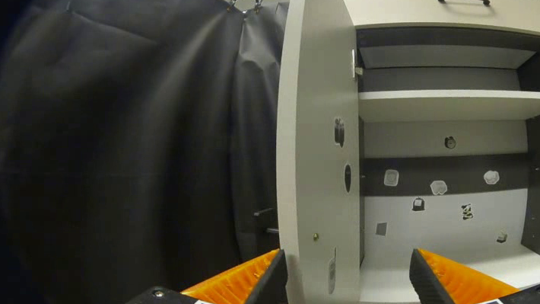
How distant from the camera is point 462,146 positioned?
0.50 m

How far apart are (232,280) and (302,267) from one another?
0.201 feet

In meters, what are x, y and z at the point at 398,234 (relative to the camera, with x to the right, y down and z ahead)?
(0.343, 0.270, 0.576)

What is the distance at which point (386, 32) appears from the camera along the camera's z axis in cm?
36.9

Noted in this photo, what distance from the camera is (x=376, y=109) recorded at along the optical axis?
1.527 ft

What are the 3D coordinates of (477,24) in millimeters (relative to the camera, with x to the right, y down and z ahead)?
(342, -267, 256)

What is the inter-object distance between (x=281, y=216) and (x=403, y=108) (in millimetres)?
416

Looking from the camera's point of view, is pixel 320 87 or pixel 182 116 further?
pixel 182 116

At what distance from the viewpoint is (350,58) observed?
0.33m

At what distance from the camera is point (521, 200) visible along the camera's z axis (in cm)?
39.0

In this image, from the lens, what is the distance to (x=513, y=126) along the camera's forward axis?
16.34 inches

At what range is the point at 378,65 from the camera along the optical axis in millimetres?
593

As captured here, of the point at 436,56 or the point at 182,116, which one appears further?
the point at 182,116

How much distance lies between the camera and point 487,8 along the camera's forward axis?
0.24 meters

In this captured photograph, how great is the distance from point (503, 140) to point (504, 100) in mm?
269

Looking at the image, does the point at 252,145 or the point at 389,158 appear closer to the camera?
the point at 389,158

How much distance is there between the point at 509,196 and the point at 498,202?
0.04 metres

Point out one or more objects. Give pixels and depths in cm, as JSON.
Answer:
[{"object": "open cabinet", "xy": [462, 104], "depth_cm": 34.6}, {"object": "handle", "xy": [462, 0], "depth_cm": 26.1}]
